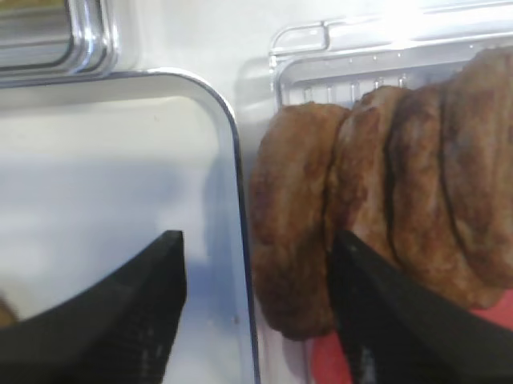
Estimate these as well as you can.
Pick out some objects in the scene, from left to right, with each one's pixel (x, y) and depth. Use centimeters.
- clear plastic container: [70, 38], 11.1 cm
- clear plastic tray: [91, 173], 19.3 cm
- red plastic object: [329, 365], 18.2 cm
- clear plastic tray: [336, 61], 18.1 cm

